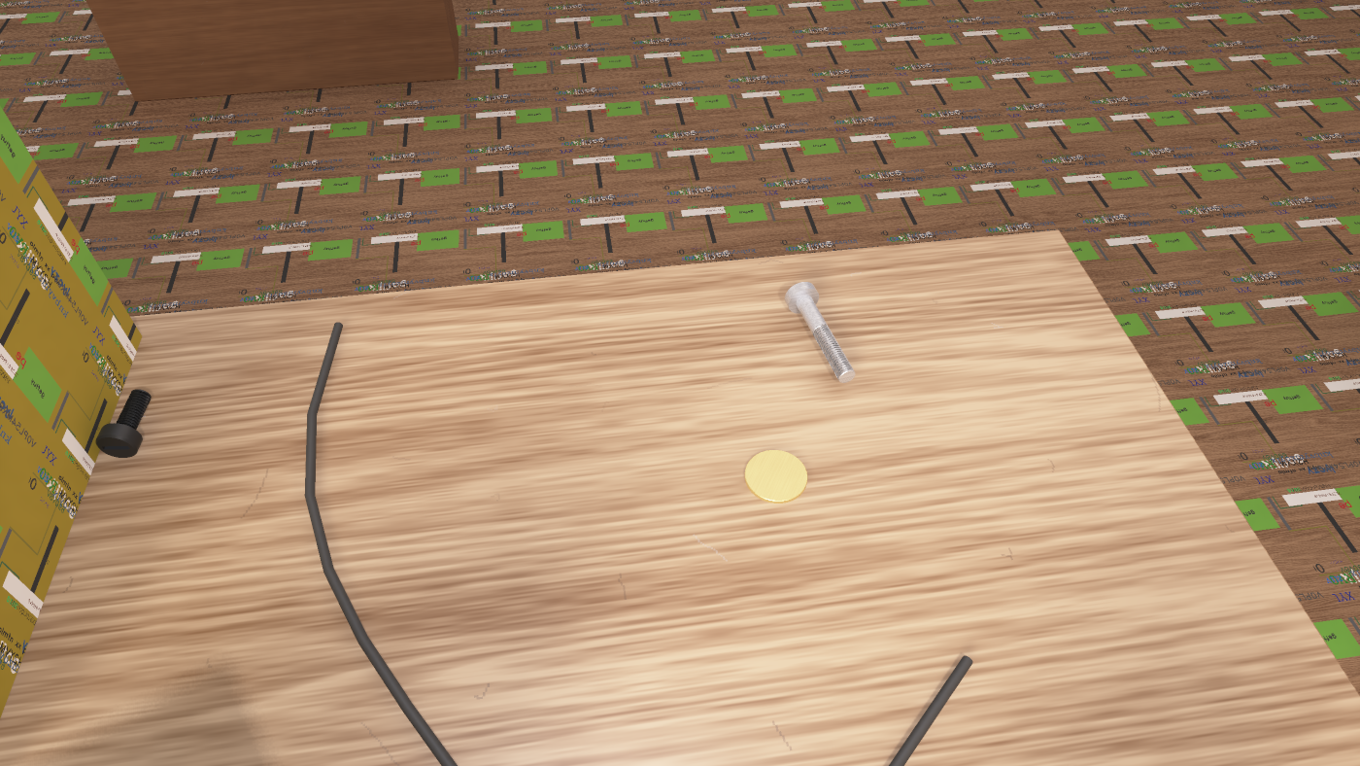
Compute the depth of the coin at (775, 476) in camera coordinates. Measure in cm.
about 37.0 centimeters
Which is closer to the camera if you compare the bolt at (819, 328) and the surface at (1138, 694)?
the surface at (1138, 694)
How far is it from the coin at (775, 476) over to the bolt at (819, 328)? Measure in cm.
about 7.9 centimeters
